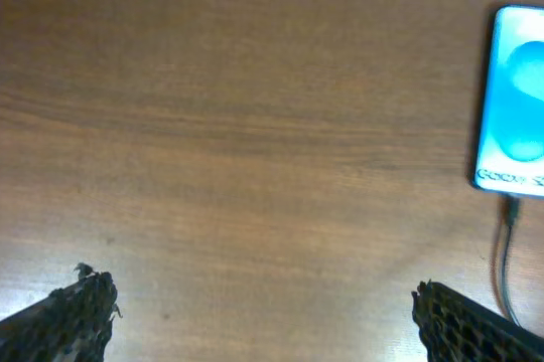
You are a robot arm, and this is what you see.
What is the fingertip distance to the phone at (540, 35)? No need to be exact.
33 centimeters
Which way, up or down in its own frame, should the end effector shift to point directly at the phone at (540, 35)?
up
